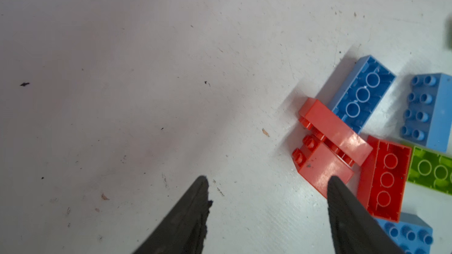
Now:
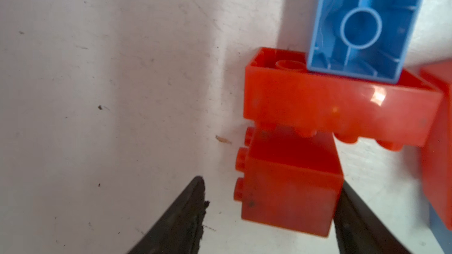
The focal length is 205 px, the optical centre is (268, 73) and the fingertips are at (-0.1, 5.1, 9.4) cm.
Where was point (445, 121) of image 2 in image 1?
[374, 155]
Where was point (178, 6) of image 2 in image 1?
[281, 60]
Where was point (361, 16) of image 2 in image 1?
[353, 105]
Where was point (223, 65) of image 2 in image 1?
[287, 94]
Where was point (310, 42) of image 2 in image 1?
[334, 104]
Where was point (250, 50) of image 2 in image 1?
[303, 94]
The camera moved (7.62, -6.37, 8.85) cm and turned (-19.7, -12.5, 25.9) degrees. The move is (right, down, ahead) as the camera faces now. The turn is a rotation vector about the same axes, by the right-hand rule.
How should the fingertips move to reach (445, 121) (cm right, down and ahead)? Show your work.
Same point in image 1: (374, 155)
Lens distortion: small, but non-square pixels can throw off triangulation
Depth by eye ≈ 7.5 cm
Right of the camera = (x - centre x) · depth / focal length = (445 - 268) · 7.5 / 205 = 6.5 cm
Down from the camera = (y - centre y) · depth / focal length = (121 - 73) · 7.5 / 205 = 1.8 cm
Offset = (right, down, depth) - fingertips = (6.5, 1.8, 7.5) - (-0.1, 5.1, 9.4) = (6.6, -3.3, -1.9) cm
Between the fingers? no
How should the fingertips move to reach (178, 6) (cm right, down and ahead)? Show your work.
Same point in image 1: (281, 60)
Lens distortion: small
Corrected for the turn = (281, 60) rotated by (19.7, 12.5, -25.9) degrees = (304, -31)
Shift in x = 304 - 178 = 126 px
Pixels from centre = 304 - 268 = 36 px
Depth = (focal length · move right - pixels from centre · move ahead) / shift = (205 · 7.62 - 36 · 8.85) / 126 = (1562.1 - 318.6) / 126 = 1243.5 / 126 = 9.9 cm
Right of the camera ≈ -4.3 cm
Down from the camera ≈ -3.0 cm
Offset = (right, down, depth) - fingertips = (-4.3, -3.0, 9.9) - (-0.1, 5.1, 9.4) = (-4.2, -8.1, 0.5) cm
Between the fingers? no
